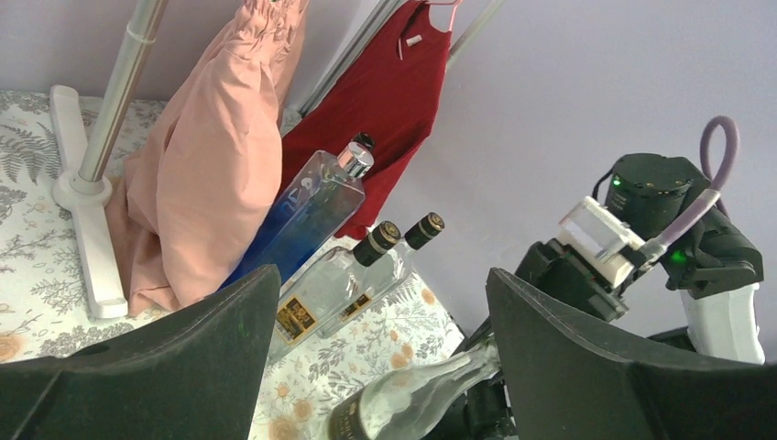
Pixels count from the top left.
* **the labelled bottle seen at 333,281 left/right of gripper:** left
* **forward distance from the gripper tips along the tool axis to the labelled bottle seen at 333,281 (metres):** 0.165
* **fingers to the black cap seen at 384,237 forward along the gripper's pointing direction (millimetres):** 182
